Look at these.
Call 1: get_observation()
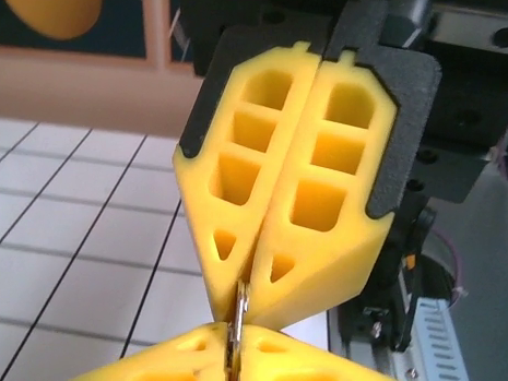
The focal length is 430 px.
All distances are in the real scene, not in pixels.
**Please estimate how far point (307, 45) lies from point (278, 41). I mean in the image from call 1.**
approx. 0.7 cm

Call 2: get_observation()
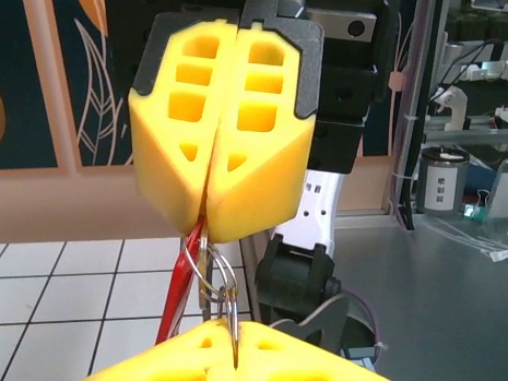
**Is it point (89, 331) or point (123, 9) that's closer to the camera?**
point (123, 9)

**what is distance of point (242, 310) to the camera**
approx. 59.4 cm

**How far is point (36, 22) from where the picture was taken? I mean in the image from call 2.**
approx. 62.8 cm

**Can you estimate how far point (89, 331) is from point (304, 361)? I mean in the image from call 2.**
approx. 54.7 cm

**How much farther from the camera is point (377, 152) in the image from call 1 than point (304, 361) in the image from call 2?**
2.1 cm

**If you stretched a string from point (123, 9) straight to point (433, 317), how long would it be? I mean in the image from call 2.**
approx. 57.5 cm

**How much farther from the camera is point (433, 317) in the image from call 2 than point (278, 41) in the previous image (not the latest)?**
48.3 cm

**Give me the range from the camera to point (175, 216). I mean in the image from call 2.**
approx. 11.1 cm

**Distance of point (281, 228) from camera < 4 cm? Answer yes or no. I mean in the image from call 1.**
no

